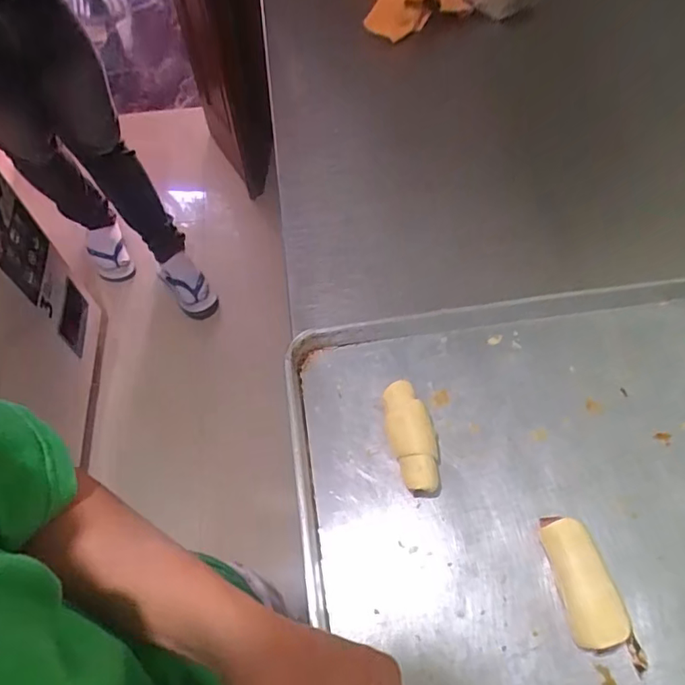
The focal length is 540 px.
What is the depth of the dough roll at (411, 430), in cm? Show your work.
Edge pixels: (394, 382), (431, 495)
Real span ≈ 11.2 cm
Span in pixels = √((431 - 394)² + (495 - 382)²) = 119 px
Distance from the camera = focal length × real span / span in pixels = 540 × 11.2 / 119 = 50.8 cm
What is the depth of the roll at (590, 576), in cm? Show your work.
Edge pixels: (564, 517), (608, 649)
Real span ≈ 11.3 cm
Span in pixels = √((608 - 564)² + (649 - 517)²) = 139 px
Distance from the camera = focal length × real span / span in pixels = 540 × 11.3 / 139 = 43.9 cm
